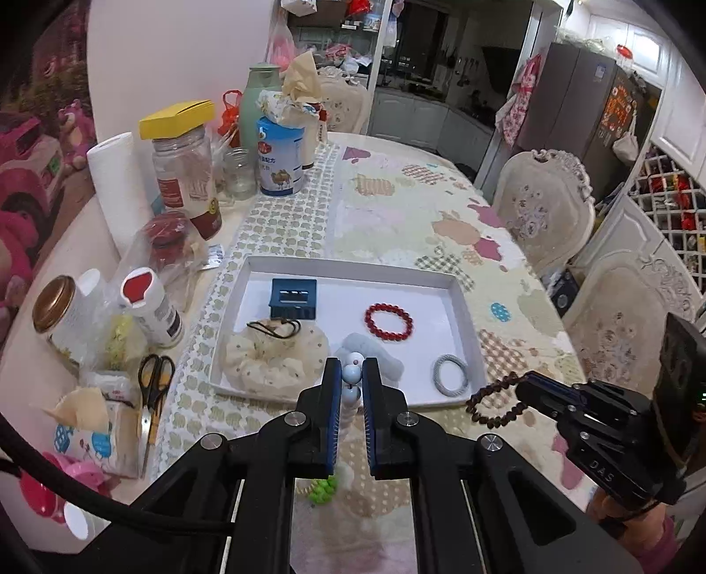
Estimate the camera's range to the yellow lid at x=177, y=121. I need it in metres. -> 0.256 m
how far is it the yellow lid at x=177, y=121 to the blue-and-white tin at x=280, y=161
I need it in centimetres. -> 26.0 cm
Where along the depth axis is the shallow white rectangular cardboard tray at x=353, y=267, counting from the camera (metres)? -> 0.411 m
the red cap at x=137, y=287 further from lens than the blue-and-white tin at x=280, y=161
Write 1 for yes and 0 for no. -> 0
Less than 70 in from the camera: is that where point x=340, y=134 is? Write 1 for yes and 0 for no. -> 1
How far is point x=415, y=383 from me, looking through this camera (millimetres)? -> 329 mm
